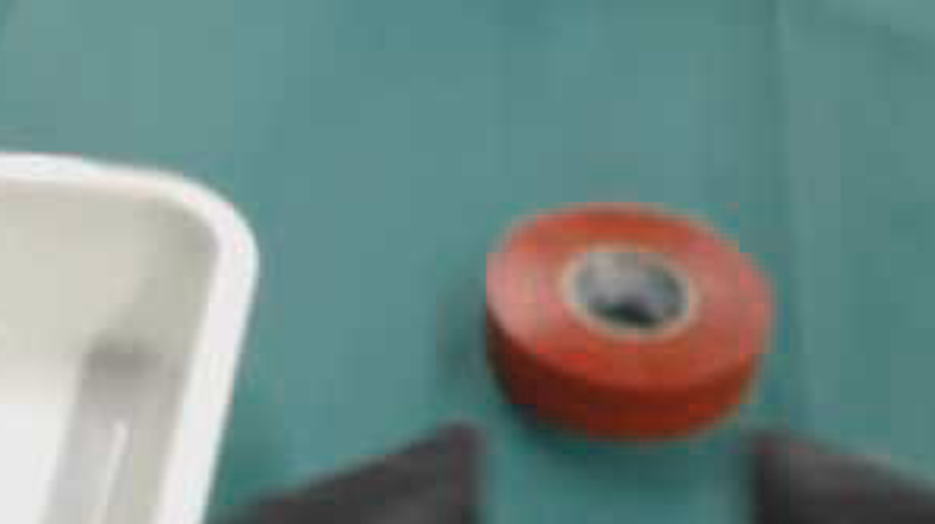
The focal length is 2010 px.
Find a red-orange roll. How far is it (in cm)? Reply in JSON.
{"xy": [627, 310], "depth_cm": 51.9}
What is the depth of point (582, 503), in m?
0.484
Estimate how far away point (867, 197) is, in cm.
59.5
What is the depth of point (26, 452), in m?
0.471
